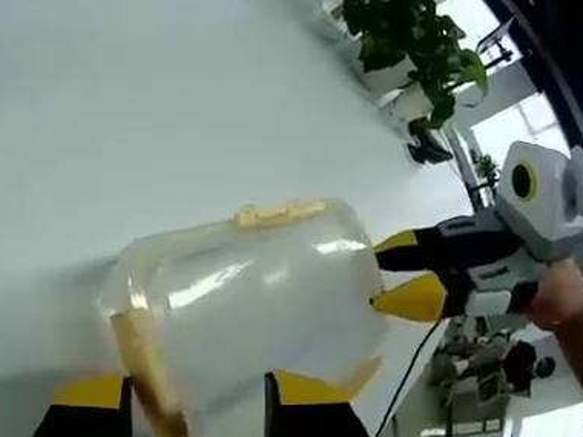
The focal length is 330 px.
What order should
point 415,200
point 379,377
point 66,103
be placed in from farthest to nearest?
point 415,200 > point 379,377 > point 66,103

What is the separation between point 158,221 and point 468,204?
1654 mm

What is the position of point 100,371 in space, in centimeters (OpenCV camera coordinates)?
(-9.6, 8.2, 13.5)

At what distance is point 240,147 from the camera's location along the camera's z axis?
0.919 ft

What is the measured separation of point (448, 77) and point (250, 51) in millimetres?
446

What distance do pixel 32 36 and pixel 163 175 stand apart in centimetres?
15.5

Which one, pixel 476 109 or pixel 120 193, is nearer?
pixel 120 193

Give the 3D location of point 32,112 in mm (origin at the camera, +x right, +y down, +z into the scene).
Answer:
(-155, -69, 146)

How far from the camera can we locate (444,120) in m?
0.64

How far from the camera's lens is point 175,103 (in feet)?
0.79

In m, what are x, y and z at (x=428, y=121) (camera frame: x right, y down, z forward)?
(0.324, -0.214, 0.675)

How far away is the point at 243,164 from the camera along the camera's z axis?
0.906ft

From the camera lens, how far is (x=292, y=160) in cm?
33.7

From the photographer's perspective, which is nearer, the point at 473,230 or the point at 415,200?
the point at 473,230

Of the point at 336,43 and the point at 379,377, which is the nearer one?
the point at 379,377

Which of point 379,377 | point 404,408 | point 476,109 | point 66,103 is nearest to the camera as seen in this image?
point 66,103

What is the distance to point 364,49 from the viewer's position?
0.60m

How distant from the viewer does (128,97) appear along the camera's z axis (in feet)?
0.68

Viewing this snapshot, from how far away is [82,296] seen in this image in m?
0.14

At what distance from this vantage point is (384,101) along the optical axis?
2.298 feet

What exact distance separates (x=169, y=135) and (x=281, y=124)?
151mm

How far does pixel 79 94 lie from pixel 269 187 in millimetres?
179

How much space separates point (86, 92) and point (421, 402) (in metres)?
2.98
